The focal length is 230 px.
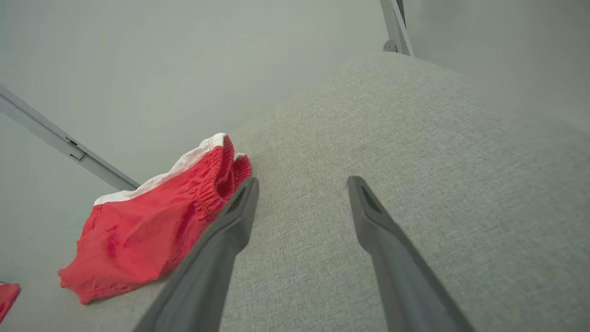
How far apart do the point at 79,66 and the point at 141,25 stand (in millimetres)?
194

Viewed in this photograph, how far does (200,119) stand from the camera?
667 millimetres

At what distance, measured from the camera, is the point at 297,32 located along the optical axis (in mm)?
559

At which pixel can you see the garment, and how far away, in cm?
(147, 230), 21.1 cm

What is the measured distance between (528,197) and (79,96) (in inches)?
33.53

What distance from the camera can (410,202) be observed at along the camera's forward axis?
6.21 inches

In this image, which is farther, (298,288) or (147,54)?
(147,54)

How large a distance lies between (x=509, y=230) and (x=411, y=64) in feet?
0.755

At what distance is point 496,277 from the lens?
110mm

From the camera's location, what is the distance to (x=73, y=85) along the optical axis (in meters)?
0.555

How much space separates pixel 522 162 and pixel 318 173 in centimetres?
14.6

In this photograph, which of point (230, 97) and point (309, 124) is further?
point (230, 97)

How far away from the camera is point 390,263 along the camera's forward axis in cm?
6.6

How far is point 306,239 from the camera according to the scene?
176 mm

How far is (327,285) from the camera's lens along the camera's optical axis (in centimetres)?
14.7

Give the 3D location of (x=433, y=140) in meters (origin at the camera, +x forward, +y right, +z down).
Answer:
(0.184, 0.114, -0.020)

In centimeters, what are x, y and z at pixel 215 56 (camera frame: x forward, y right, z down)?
(56.8, -20.1, -27.3)

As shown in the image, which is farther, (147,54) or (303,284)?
(147,54)
